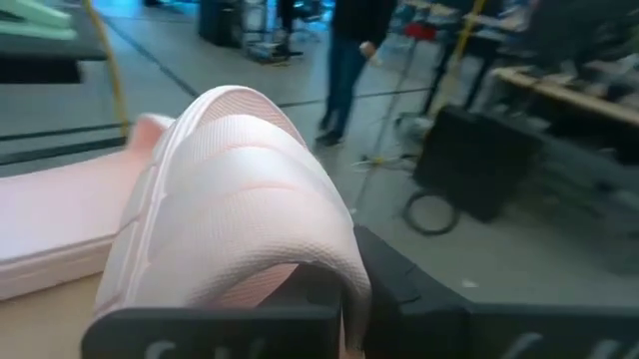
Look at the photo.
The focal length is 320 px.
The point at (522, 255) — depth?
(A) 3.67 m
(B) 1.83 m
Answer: B
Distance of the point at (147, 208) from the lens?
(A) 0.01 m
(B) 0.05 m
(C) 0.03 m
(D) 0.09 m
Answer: D
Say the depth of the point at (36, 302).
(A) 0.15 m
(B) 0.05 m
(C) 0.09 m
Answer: A
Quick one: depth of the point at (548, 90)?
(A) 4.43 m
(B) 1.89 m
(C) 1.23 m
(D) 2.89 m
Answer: B
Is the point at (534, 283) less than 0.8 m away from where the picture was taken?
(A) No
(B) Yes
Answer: A
